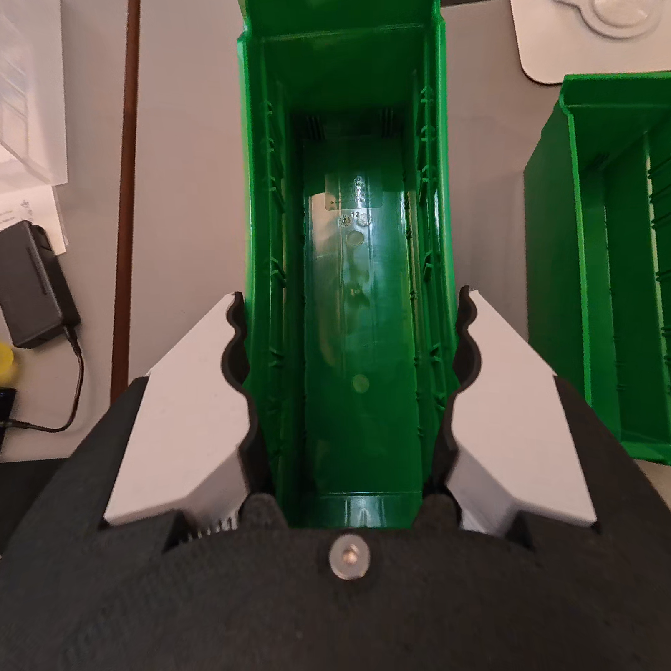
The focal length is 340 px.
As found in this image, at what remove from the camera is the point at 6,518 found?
353 millimetres

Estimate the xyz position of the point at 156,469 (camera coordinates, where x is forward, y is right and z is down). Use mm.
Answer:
(68, -34, 26)

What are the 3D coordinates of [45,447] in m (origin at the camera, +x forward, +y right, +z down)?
(0.361, -0.291, 0.112)

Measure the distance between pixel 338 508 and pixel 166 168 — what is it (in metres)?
0.40

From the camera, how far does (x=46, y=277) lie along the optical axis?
362 mm

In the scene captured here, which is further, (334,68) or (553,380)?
(334,68)

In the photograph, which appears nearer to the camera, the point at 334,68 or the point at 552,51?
the point at 334,68

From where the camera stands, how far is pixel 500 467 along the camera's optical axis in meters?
0.06

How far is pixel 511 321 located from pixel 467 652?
331 millimetres

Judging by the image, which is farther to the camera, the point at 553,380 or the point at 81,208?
the point at 81,208

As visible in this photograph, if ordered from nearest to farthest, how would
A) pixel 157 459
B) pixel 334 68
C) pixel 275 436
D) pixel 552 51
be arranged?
pixel 157 459
pixel 275 436
pixel 334 68
pixel 552 51

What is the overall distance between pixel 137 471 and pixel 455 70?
0.48 meters

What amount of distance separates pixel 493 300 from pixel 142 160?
0.42m

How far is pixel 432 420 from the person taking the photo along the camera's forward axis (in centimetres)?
17.4

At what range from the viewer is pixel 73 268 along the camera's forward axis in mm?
384

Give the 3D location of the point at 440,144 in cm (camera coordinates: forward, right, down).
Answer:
(14.4, 4.8, -8.5)

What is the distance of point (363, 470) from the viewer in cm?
20.8

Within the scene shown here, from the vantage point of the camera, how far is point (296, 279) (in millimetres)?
213

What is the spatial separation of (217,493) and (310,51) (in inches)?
9.23

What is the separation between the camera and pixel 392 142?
0.783ft

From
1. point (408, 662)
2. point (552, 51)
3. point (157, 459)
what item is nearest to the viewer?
point (408, 662)

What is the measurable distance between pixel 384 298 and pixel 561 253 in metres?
0.16

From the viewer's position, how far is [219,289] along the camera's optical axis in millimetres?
365
